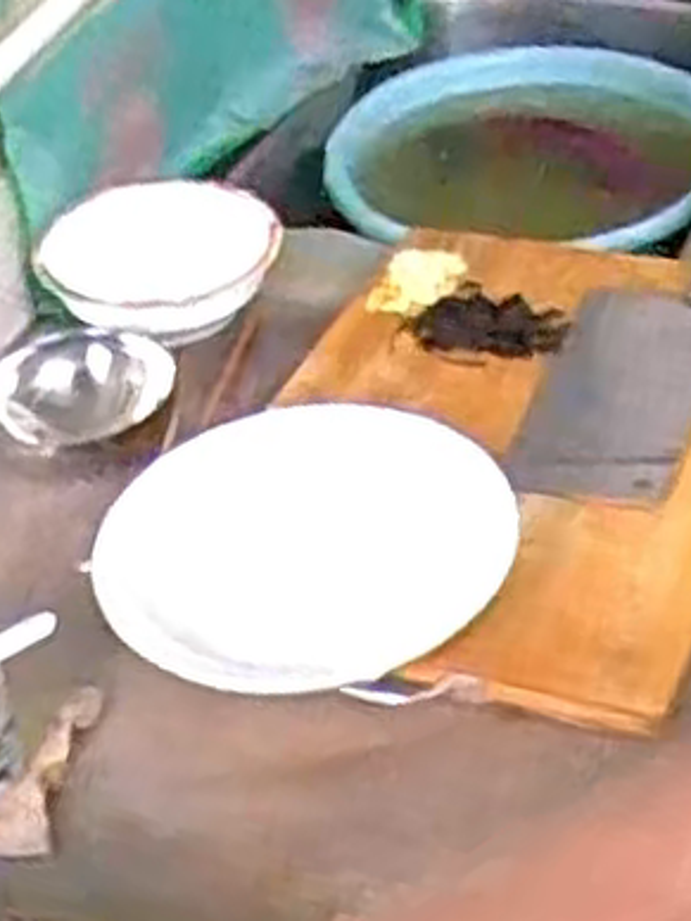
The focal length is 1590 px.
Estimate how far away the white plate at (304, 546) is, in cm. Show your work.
Edge pixels: (88, 554), (517, 552)
Actual size ≈ 21.0 cm
Size in pixels = √((517 − 88)² + (554 − 552)²) = 429 px
Depth = focal length × actual size ÷ size in pixels = 1590 × 21.0 ÷ 429 = 77.8 cm
